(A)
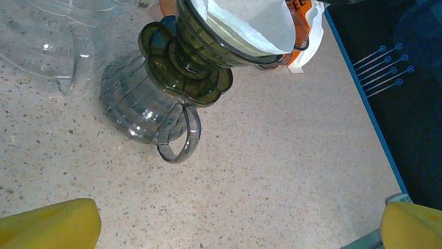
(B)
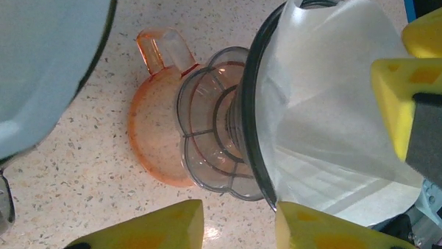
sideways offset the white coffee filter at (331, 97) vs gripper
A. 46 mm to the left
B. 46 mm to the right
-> B
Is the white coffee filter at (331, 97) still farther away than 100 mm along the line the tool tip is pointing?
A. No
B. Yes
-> A
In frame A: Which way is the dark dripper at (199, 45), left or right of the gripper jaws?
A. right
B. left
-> B
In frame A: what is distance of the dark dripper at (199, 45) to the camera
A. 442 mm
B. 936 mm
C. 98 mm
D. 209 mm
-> D
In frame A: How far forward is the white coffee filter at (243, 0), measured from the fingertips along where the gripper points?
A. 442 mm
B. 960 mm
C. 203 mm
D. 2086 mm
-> C
